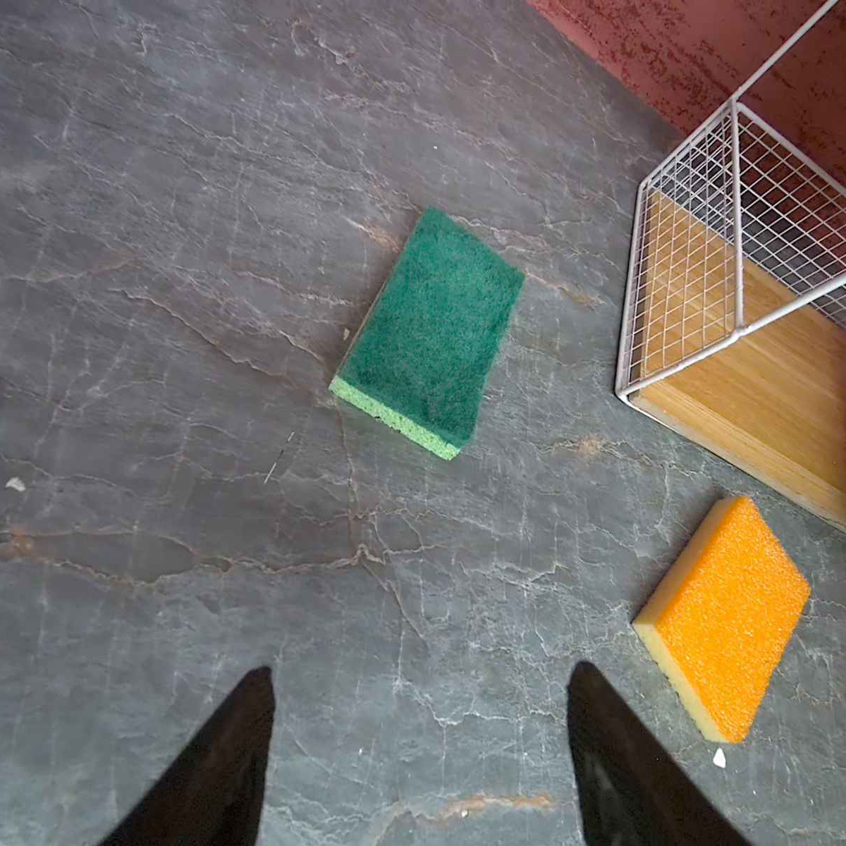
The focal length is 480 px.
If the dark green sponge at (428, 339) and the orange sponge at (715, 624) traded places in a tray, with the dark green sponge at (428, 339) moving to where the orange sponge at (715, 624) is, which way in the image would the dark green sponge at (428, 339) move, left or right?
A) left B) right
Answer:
B)
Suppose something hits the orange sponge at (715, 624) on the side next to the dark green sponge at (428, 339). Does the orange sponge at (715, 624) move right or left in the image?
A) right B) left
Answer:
A)
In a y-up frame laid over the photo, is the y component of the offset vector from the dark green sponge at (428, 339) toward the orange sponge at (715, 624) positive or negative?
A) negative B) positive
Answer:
A)
